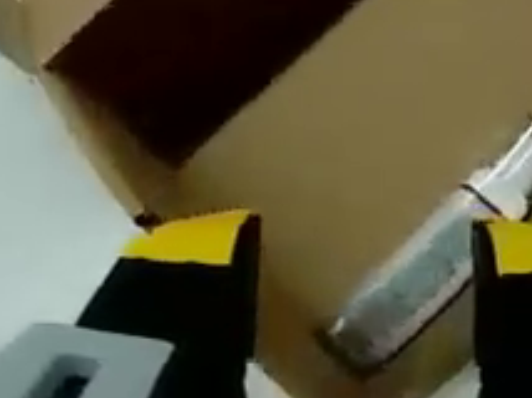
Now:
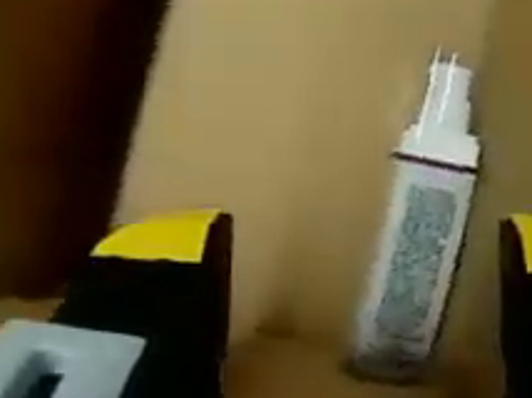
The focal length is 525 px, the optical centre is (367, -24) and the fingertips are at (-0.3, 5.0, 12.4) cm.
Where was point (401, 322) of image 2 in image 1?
[384, 310]
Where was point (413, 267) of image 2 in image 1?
[421, 271]
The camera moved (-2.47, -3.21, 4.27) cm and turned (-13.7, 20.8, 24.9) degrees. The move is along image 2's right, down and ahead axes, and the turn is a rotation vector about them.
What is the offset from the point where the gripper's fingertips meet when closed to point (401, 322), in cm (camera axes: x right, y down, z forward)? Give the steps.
In image 1: (384, 310)
Lens distortion: too large to triangulate
Estimated depth ≈ 14.6 cm
Right of the camera ≈ 1.1 cm
Down from the camera ≈ 11.4 cm
From the fingertips = (right, down, depth) - fingertips = (1.1, 11.4, 14.6) - (-0.3, 5.0, 12.4) = (1.4, 6.4, 2.2) cm
Would the fingertips close on that exact spot? no
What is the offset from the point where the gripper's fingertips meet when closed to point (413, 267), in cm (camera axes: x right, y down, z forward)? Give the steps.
In image 1: (421, 271)
Lens distortion: large, but it has little effect on this depth
Corrected for the turn = (421, 271) rotated by (13.7, -20.8, -24.9) degrees = (320, 119)
Shift in y = 119 - 267 = -148 px
Pixels from centre = 119 - (-24) = 143 px
Depth = (focal length × move down - pixels from centre × move ahead) / shift = (525 × (-3.21) - 143 × 4.27) / (-148) = (-1685.25 - 610.61) / (-148) = -2295.86 / (-148) = 15.5 cm
Right of the camera ≈ 1.5 cm
Down from the camera ≈ 9.6 cm
From the fingertips = (right, down, depth) - fingertips = (1.5, 9.6, 15.5) - (-0.3, 5.0, 12.4) = (1.8, 4.6, 3.1) cm
Would the fingertips close on that exact spot? no
